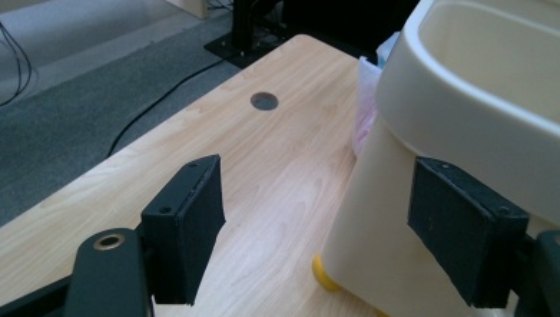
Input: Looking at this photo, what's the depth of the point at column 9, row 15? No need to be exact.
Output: 1.73 m.
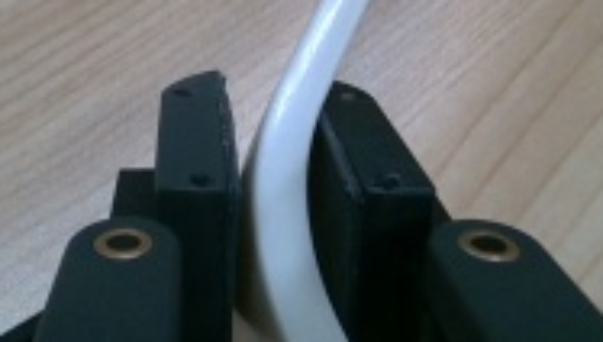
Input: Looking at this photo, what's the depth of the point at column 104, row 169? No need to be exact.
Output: 0.12 m.
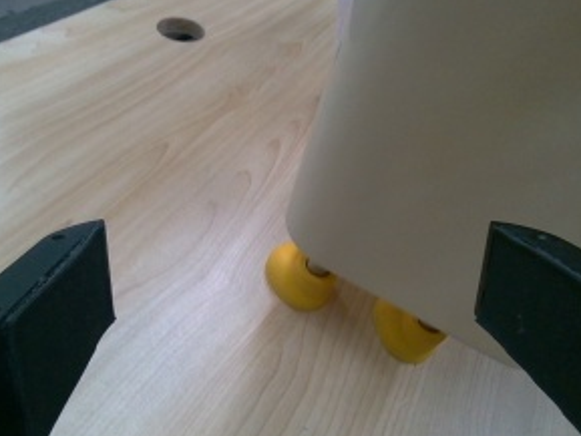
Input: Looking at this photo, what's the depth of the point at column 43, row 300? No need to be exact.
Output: 0.07 m.
